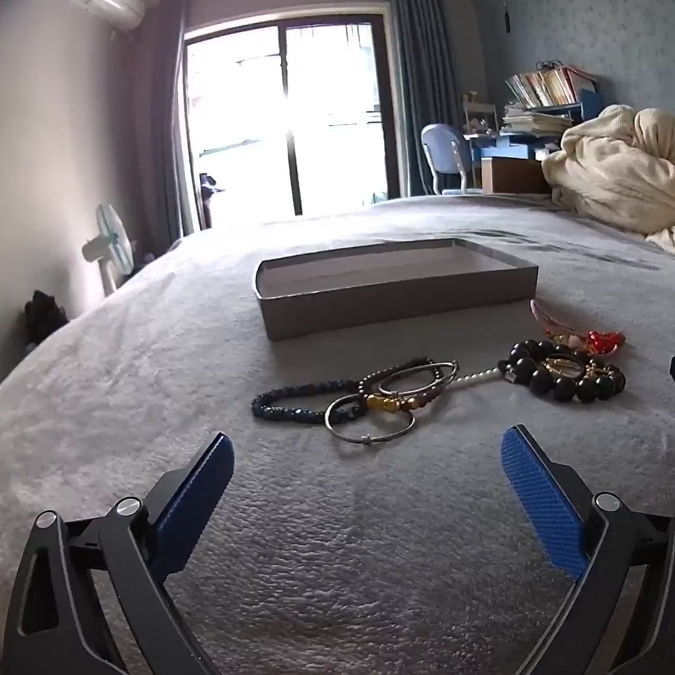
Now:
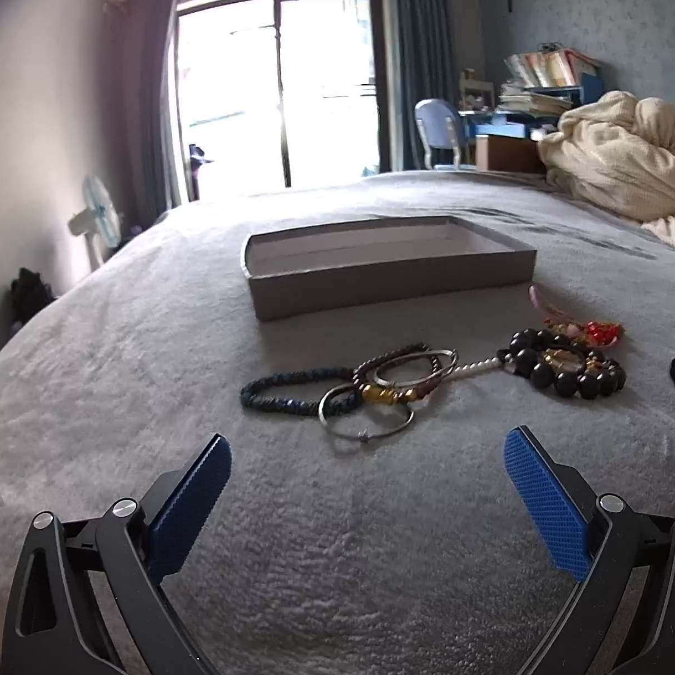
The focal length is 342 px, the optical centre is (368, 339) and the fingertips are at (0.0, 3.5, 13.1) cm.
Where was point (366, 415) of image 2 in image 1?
[370, 422]
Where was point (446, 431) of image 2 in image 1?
[446, 434]
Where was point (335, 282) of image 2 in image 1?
[344, 303]
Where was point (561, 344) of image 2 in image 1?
[562, 353]
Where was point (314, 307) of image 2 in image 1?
[321, 326]
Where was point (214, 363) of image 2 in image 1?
[227, 378]
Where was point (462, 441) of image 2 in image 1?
[461, 442]
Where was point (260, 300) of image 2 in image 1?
[271, 320]
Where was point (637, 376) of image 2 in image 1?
[638, 380]
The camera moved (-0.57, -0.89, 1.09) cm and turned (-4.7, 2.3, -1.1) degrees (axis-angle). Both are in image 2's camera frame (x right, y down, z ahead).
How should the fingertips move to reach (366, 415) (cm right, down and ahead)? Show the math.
In image 1: (370, 422)
Lens distortion: small
Corrected for the turn = (370, 422) rotated by (4.7, -2.3, 1.1) degrees = (355, 393)
Parallax in y = 393 - 415 = -22 px
Pixels from centre = 393 - 339 = 54 px
Depth = (focal length * move down - pixels from centre * move ahead) / parallax = (342 * (-0.89) - 54 * 1.09) / (-22) = (-304.38 - 58.86) / (-22) = -363.24 / (-22) = 16.5 cm
Right of the camera = (x - centre x) * depth / focal length = (366 - 368) * 16.5 / 342 = -0.1 cm
Down from the camera = (y - centre y) * depth / focal length = (415 - 339) * 16.5 / 342 = 3.7 cm
From the fingertips = (right, down, depth) - fingertips = (-0.1, 3.7, 16.5) - (0.0, 3.5, 13.1) = (-0.1, 0.2, 3.4) cm
Would closing now pinch that exact spot? no
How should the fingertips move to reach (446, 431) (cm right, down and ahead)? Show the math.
In image 1: (446, 434)
Lens distortion: small
Corrected for the turn = (446, 434) rotated by (4.7, -2.3, 1.1) degrees = (429, 405)
Parallax in y = 405 - 431 = -26 px
Pixels from centre = 405 - 339 = 66 px
Depth = (focal length * move down - pixels from centre * move ahead) / parallax = (342 * (-0.89) - 66 * 1.09) / (-26) = (-304.38 - 71.94) / (-26) = -376.32 / (-26) = 14.5 cm
Right of the camera: about 3.4 cm
Down from the camera: about 4.1 cm
From the fingertips = (right, down, depth) - fingertips = (3.4, 4.1, 14.5) - (0.0, 3.5, 13.1) = (3.4, 0.6, 1.4) cm
Would closing now pinch that exact spot? maybe
